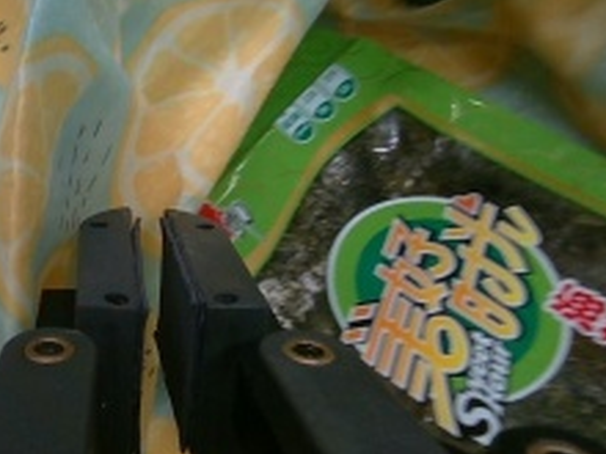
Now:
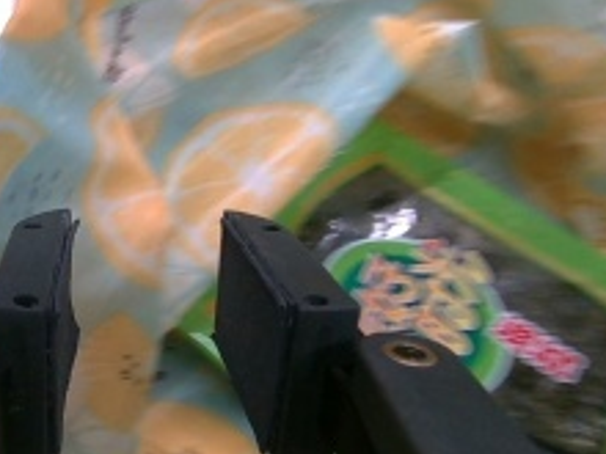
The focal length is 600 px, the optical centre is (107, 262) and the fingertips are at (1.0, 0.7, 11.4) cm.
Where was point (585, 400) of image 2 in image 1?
out of view
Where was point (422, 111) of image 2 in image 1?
[443, 38]
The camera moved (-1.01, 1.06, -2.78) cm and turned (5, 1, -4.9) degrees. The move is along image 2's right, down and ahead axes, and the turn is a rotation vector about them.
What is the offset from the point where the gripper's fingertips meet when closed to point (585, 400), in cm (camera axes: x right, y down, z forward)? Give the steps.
In image 1: out of view, so can't triangulate
Estimated depth ≈ 14.9 cm
Right of the camera = (x − centre x) × depth ÷ focal length = (585 − 107) × 14.9 ÷ 600 = 11.9 cm
Down from the camera = (y − centre y) × depth ÷ focal length = (400 − 262) × 14.9 ÷ 600 = 3.4 cm
Offset = (right, down, depth) − fingertips = (11.9, 3.4, 14.9) − (1.0, 0.7, 11.4) = (10.9, 2.7, 3.5) cm
Would the fingertips close on that exact spot? no
